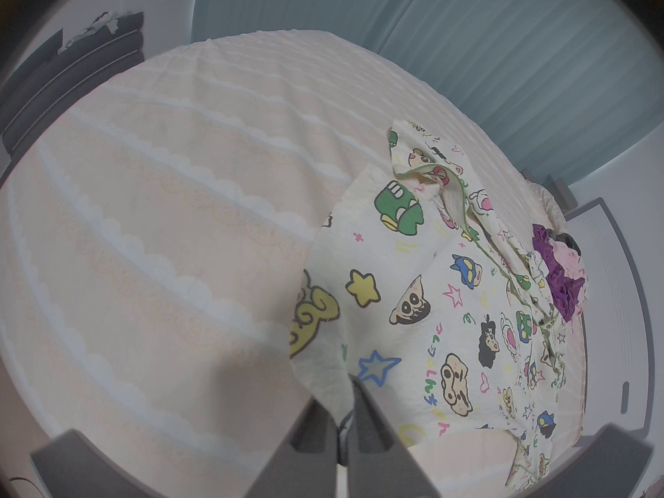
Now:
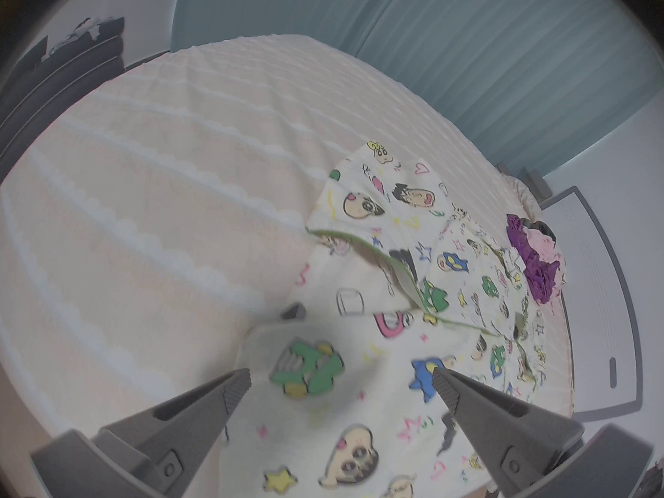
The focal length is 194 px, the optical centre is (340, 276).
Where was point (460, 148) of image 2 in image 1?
[486, 151]
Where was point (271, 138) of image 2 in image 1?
[278, 130]
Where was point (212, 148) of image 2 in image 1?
[212, 141]
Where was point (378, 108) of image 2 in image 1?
[401, 104]
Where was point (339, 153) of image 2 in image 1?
[355, 148]
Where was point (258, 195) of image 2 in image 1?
[256, 193]
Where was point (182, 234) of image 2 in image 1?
[167, 236]
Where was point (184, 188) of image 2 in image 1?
[176, 184]
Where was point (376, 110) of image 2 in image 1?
[398, 105]
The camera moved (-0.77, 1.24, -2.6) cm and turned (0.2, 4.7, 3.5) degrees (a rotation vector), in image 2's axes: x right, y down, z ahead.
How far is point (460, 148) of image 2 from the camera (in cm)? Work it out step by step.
In image 1: (486, 151)
Lens distortion: too large to triangulate
Estimated depth ≈ 59.6 cm
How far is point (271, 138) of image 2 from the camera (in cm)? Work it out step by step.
In image 1: (278, 130)
Lens distortion: too large to triangulate
Estimated depth ≈ 18.9 cm
